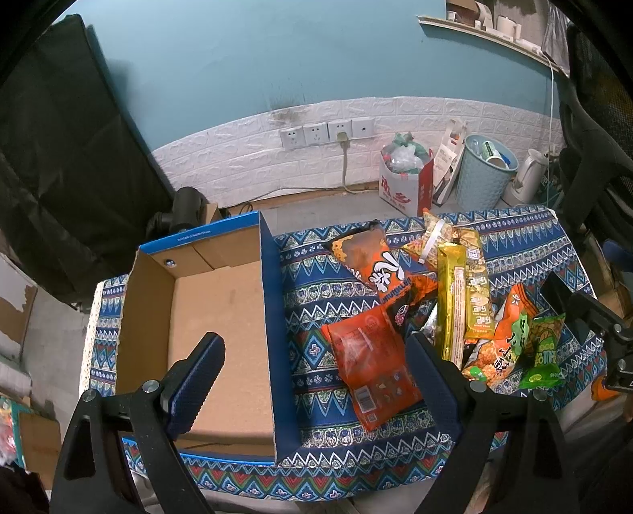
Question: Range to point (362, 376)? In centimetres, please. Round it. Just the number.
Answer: 27

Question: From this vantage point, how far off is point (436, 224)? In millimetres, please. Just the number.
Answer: 352

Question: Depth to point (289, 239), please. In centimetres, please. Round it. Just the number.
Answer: 43

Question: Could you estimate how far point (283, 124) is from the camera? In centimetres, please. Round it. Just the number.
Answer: 77

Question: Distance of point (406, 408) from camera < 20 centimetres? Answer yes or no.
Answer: no

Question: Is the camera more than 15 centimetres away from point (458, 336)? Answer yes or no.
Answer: yes

